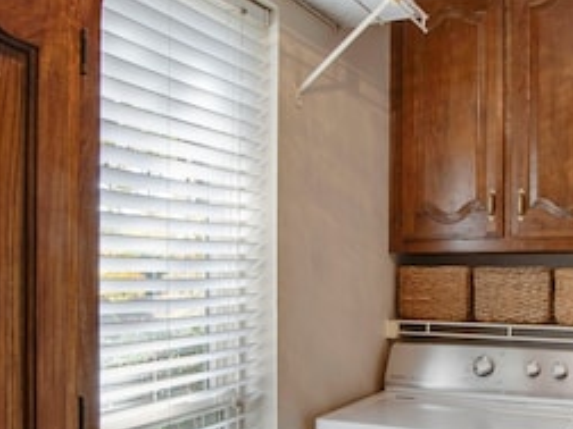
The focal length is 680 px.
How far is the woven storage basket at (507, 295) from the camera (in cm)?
246.5
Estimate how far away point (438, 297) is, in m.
2.559
